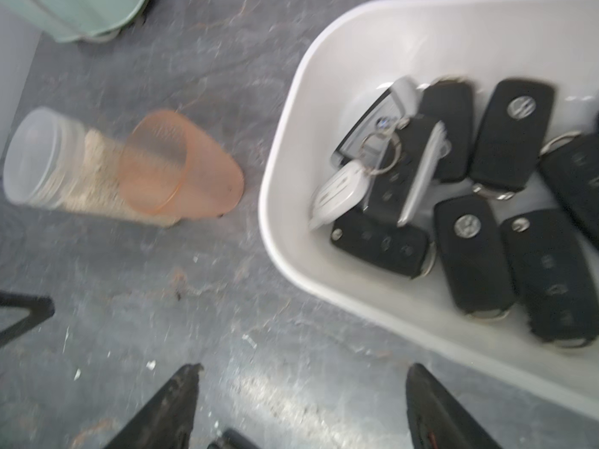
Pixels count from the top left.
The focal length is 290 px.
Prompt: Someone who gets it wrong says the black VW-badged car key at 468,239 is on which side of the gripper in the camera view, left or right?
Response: left

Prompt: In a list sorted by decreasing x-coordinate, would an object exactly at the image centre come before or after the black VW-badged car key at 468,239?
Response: after

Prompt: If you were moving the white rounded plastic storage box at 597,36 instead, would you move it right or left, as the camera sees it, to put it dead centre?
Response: left

